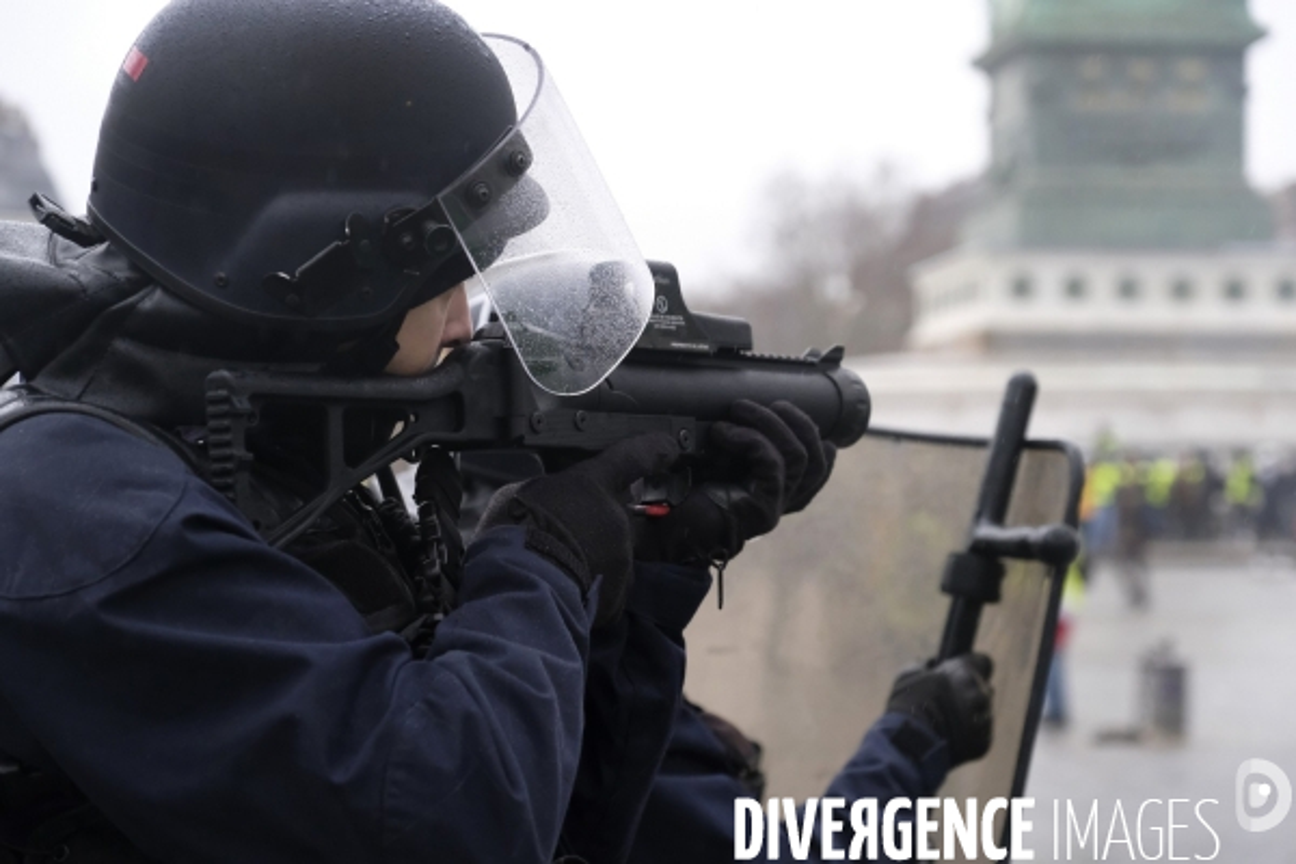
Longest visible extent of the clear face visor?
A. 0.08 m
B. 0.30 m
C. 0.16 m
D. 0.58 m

B

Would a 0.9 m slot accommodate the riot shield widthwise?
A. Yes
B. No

A

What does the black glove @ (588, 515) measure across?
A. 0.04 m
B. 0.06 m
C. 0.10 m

C

